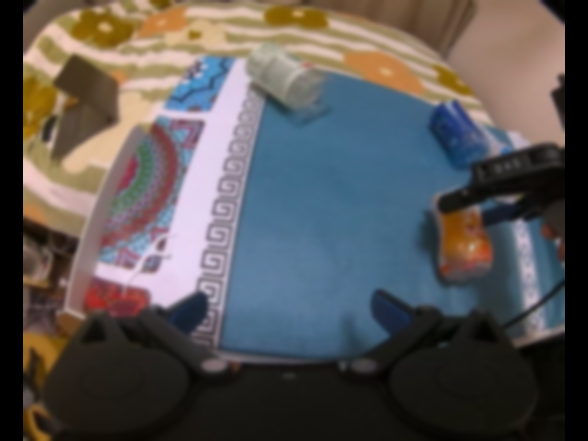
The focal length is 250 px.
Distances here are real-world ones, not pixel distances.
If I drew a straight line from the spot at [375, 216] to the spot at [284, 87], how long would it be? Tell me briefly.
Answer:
I get 172 mm.
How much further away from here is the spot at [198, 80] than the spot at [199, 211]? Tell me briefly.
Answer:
69 mm, approximately.
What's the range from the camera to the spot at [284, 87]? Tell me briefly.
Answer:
Looks like 247 mm.
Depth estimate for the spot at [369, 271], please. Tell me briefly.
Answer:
Its depth is about 225 mm.
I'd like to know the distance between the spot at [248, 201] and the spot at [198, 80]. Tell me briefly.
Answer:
Roughly 216 mm in a straight line.
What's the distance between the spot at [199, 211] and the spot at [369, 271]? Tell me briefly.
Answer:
Looks like 168 mm.
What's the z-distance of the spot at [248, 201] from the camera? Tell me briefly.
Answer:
Roughly 235 mm.
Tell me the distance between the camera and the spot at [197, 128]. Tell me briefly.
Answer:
261 mm from the camera.
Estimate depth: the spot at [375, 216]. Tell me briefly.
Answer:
About 248 mm.
